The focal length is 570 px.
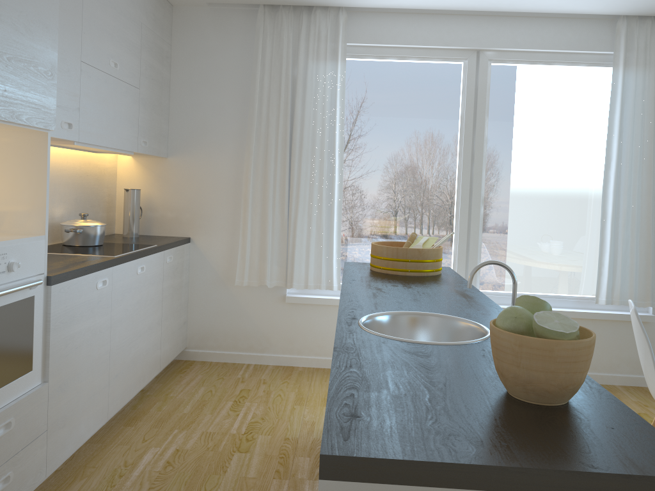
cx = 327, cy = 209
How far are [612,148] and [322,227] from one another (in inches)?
86.5

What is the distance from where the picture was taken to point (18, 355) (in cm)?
217

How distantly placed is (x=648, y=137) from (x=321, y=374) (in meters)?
2.93

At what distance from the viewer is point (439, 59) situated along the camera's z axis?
4291 mm

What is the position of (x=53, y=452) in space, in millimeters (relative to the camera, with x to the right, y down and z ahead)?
(-1175, 1043, 2427)

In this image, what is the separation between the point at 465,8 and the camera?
406 cm

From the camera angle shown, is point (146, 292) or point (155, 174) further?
point (155, 174)

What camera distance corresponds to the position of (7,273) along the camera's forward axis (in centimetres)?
208

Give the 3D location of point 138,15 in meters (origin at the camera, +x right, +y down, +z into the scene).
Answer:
(-1.22, -1.25, 3.64)

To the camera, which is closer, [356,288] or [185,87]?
[356,288]

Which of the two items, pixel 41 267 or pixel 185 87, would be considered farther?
pixel 185 87

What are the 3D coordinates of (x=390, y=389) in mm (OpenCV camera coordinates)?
(130, 371, 1168)

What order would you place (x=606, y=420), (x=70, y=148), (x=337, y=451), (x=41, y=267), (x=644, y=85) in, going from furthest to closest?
1. (x=644, y=85)
2. (x=70, y=148)
3. (x=41, y=267)
4. (x=606, y=420)
5. (x=337, y=451)

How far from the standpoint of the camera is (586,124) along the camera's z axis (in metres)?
4.27

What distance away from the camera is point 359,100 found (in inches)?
171

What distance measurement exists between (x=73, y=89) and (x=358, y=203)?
2215 millimetres

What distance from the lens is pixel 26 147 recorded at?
2.31 meters

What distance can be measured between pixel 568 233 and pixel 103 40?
3.47 metres

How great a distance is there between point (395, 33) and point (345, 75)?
1.61ft

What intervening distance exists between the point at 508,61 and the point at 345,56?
1227 mm

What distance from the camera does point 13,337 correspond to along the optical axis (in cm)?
213

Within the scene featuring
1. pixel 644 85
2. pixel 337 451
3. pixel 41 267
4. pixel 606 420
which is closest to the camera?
pixel 337 451

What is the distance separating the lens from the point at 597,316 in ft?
13.7
